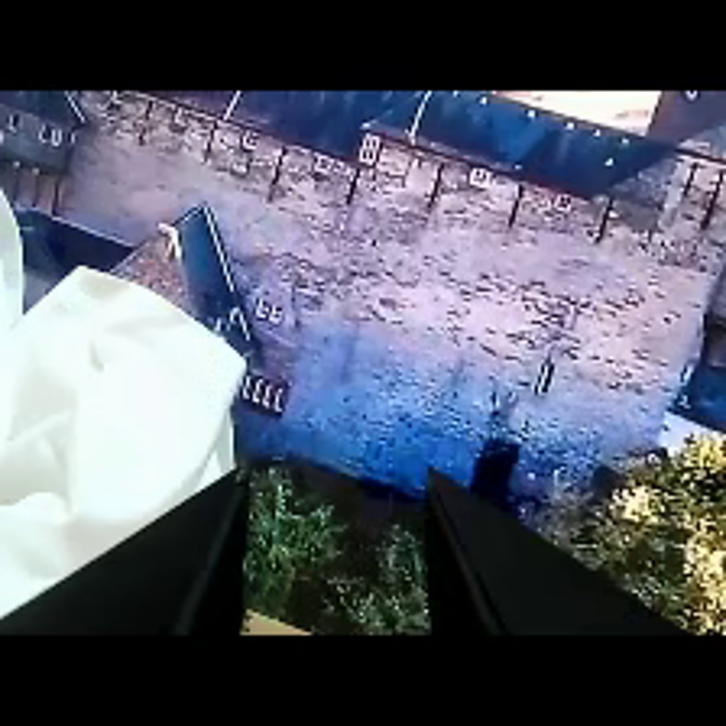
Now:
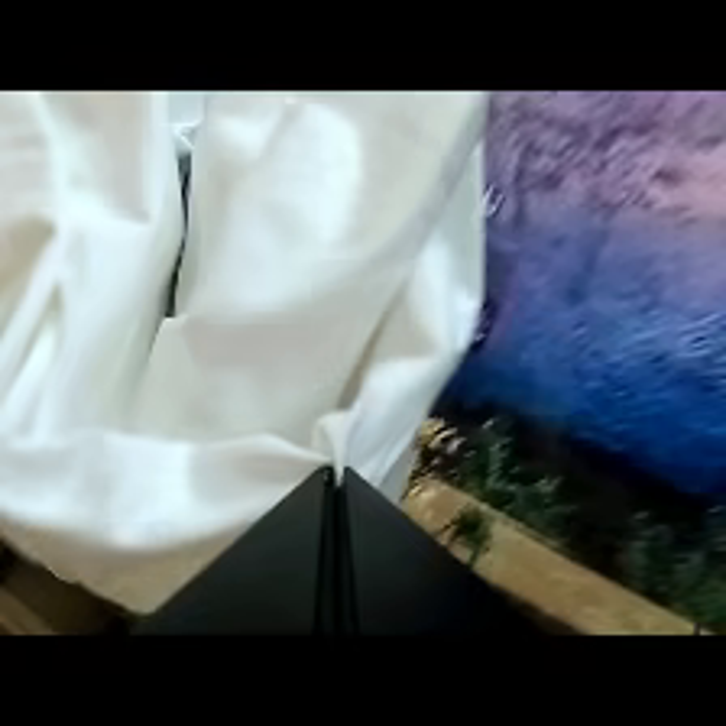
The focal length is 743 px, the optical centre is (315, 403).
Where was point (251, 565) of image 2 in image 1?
on the gripper
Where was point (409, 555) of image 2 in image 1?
on the gripper
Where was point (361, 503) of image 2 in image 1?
on the gripper
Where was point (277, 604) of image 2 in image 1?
on the gripper
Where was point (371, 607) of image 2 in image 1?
on the gripper
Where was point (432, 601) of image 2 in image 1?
on the gripper
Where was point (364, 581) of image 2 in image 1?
on the gripper
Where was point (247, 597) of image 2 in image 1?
on the gripper
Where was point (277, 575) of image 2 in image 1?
on the gripper
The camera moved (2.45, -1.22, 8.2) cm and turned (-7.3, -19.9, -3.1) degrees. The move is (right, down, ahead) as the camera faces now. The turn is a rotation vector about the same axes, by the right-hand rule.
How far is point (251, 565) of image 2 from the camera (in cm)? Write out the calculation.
Same point in image 1: it moves with the camera, so can't triangulate
Depth ≈ 11.4 cm
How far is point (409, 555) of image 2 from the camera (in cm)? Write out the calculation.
Same point in image 1: it moves with the camera, so can't triangulate
Depth ≈ 11.9 cm
